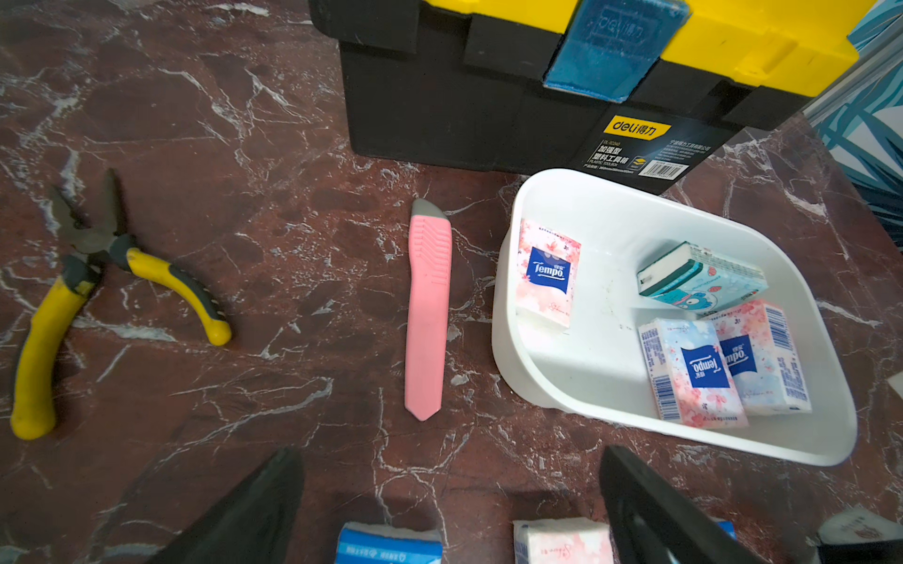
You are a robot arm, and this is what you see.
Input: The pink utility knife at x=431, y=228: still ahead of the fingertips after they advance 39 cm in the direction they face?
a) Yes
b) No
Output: b
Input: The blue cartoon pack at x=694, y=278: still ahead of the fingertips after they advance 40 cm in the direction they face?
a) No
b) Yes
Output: a
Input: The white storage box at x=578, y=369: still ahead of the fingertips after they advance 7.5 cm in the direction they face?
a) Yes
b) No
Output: a
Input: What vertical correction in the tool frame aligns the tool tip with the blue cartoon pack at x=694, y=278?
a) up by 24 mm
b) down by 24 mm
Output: b
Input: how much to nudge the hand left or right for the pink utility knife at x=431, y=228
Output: left by 15 mm
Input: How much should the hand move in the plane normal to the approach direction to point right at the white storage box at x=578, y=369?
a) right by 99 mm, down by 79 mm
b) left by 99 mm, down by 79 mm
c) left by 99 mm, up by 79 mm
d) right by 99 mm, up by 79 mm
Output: a
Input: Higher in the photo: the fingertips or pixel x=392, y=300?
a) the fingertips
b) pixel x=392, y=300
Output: b
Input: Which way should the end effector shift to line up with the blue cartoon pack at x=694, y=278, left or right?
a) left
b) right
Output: b
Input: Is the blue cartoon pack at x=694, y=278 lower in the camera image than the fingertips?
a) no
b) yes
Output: a
